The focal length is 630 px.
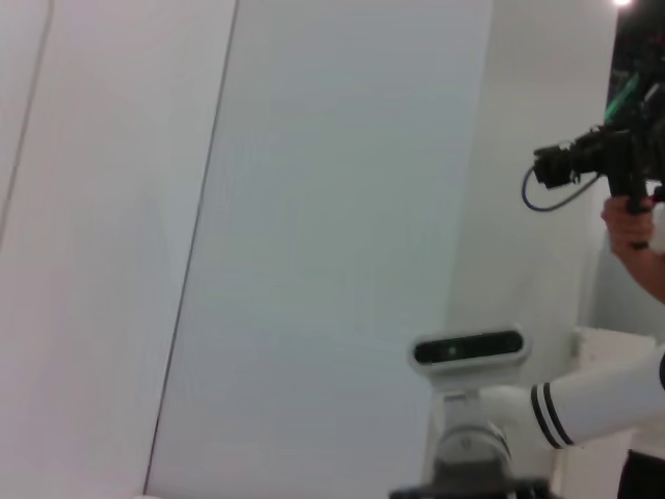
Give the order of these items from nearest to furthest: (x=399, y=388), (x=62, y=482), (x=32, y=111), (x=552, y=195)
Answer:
(x=32, y=111) → (x=62, y=482) → (x=399, y=388) → (x=552, y=195)

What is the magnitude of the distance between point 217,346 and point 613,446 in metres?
1.206

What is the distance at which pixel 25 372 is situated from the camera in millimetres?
629

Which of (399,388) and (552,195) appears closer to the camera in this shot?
(399,388)

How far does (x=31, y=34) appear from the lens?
0.562 meters

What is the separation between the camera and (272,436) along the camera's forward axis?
0.941m

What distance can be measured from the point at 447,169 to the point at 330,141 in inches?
7.12

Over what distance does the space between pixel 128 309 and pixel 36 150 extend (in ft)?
0.908

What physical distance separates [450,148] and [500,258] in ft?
3.174

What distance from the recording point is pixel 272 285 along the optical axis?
958mm

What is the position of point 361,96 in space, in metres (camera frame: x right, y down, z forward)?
(0.054, -0.238, 0.967)

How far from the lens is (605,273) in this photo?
2.511 meters

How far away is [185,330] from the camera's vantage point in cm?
96.5

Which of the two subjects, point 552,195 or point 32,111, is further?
point 552,195

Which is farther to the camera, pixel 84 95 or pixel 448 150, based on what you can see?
pixel 448 150

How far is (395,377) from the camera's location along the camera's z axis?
94.2cm

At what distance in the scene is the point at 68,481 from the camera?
741mm

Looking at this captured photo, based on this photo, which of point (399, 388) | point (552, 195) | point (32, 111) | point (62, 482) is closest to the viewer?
point (32, 111)

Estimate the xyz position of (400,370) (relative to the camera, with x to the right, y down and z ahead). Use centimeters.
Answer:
(11.1, 17.7, 94.4)

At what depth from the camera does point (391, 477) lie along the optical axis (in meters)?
0.932

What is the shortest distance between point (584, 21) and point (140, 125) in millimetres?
1565

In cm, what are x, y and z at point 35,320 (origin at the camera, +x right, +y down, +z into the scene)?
(-28.7, 6.8, 63.2)

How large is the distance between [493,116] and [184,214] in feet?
4.118
